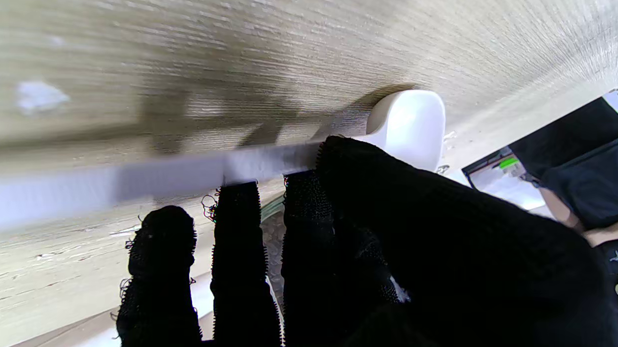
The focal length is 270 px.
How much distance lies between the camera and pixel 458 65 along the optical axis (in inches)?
4.99

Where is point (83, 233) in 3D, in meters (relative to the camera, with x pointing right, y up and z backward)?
(-0.103, -0.028, -0.122)

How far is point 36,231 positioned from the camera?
10.2cm

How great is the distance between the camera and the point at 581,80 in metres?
0.303

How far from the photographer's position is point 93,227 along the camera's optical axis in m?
0.120

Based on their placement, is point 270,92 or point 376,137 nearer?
point 270,92

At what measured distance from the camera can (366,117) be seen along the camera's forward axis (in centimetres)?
13.8

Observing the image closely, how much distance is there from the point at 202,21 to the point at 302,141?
8.2 centimetres

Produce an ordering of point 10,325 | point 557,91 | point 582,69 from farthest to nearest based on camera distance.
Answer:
point 557,91 > point 582,69 > point 10,325

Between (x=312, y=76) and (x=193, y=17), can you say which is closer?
(x=193, y=17)

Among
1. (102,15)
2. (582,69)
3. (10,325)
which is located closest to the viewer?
(102,15)

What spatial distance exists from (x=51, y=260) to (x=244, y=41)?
0.154m

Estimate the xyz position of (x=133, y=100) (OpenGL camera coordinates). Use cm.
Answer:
(-4.3, 1.8, -6.6)

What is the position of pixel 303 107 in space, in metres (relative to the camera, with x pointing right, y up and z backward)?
(-0.002, 0.025, -0.103)

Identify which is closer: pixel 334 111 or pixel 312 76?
pixel 312 76

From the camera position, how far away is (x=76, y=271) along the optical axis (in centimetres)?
16.7

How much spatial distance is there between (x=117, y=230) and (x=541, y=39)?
241 millimetres

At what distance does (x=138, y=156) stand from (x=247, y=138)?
0.122 feet

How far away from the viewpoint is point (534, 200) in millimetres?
2588

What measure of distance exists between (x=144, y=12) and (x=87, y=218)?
0.330ft

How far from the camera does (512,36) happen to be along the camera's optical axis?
0.406 feet

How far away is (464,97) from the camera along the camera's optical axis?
17.9 centimetres

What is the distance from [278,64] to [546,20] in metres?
0.132
